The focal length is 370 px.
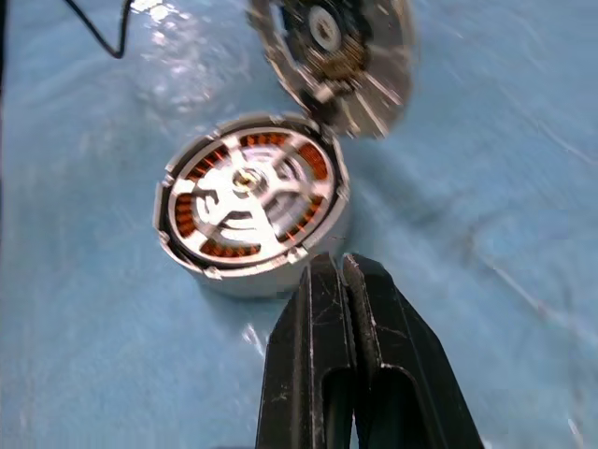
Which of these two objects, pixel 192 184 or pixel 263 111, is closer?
pixel 192 184

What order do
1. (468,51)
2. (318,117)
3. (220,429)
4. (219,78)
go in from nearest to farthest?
(220,429)
(318,117)
(468,51)
(219,78)

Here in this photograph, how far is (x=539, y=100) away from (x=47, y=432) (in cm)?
28.2

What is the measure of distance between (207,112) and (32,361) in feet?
0.57

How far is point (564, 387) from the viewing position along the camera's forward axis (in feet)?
0.41

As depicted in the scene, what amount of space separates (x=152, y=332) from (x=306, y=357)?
0.431 feet

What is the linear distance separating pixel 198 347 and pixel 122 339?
1.59 inches

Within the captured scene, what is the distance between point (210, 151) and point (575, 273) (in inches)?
6.44

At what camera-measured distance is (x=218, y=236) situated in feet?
0.51

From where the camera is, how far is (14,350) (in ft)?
0.61

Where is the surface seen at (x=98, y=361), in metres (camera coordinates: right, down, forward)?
(-0.092, 0.063, 0.171)

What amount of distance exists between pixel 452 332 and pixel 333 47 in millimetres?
121

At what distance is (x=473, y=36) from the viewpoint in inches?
8.69

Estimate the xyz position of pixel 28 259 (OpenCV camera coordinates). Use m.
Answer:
(-0.158, 0.020, 0.215)

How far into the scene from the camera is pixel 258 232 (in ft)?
0.50

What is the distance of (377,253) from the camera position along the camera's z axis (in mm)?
167

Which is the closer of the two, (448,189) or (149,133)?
(448,189)

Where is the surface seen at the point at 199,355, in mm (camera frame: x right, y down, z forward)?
(-42, 57, 161)

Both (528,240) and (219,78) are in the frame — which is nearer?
(528,240)

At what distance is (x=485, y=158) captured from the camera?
0.582ft

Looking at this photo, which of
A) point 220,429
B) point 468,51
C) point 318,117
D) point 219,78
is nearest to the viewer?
point 220,429

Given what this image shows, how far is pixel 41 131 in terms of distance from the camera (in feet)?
0.94

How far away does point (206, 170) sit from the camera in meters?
0.18
